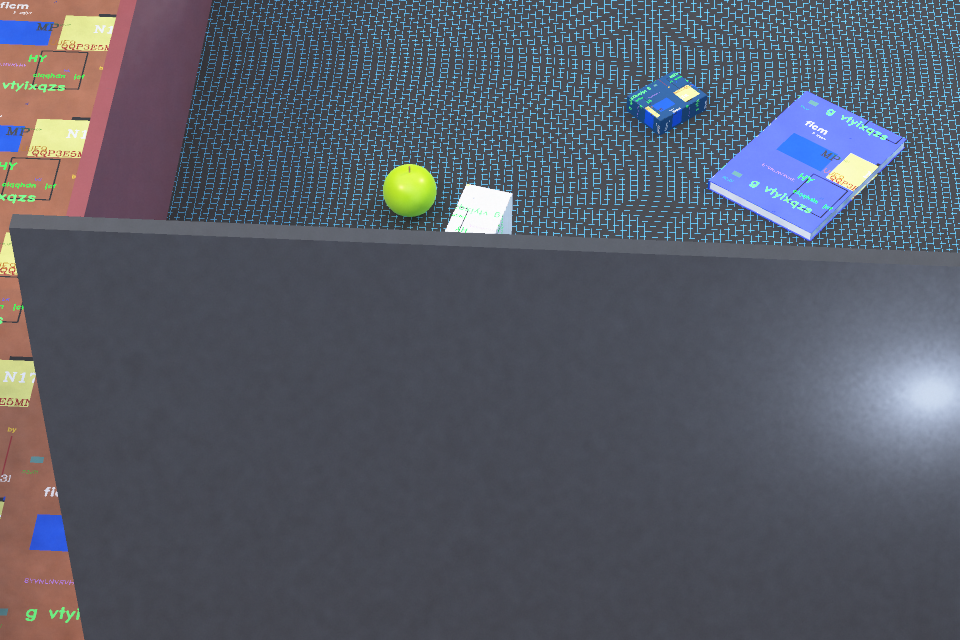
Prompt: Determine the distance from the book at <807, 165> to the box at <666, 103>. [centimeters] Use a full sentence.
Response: The actual distance between the book at <807, 165> and the box at <666, 103> is close to 22 centimetres.

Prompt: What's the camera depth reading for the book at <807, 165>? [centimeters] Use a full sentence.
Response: The distance between the lens and the book at <807, 165> is 326 centimetres.

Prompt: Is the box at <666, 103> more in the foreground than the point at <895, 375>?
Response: No

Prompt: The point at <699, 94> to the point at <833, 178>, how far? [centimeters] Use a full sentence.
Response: The distance separating the point at <699, 94> and the point at <833, 178> is roughly 23 centimetres.

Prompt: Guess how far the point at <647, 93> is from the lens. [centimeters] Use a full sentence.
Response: The camera is separated from the point at <647, 93> by 334 centimetres.

